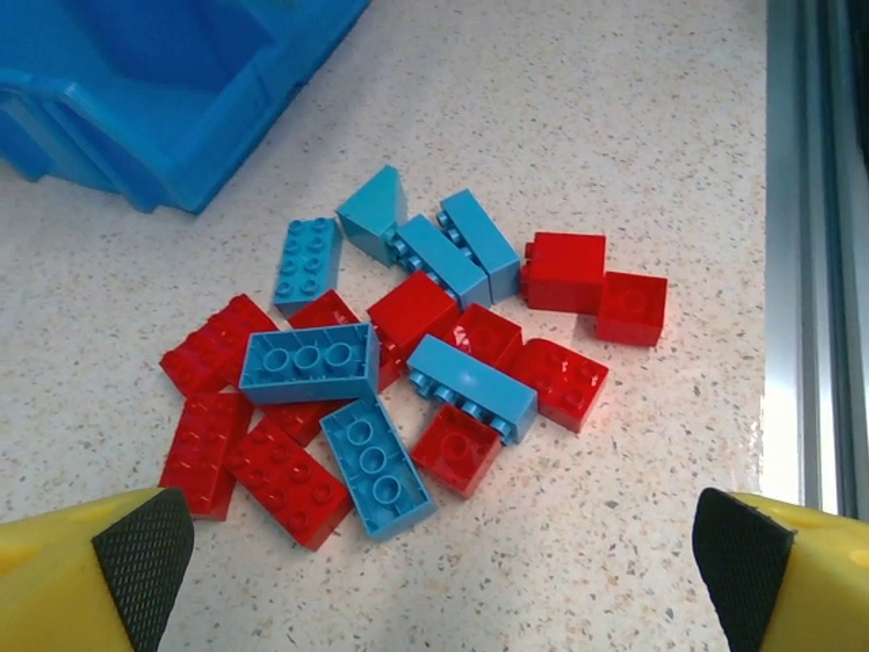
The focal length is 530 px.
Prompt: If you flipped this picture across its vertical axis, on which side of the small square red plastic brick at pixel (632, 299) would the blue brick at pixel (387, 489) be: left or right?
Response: right

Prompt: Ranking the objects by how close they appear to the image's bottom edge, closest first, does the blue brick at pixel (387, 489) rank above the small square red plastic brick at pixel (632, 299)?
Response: yes

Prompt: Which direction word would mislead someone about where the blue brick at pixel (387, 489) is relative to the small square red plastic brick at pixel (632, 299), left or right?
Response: right

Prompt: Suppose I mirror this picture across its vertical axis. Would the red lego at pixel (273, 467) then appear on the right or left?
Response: right

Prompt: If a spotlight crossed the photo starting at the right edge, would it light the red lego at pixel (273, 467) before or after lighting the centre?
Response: after

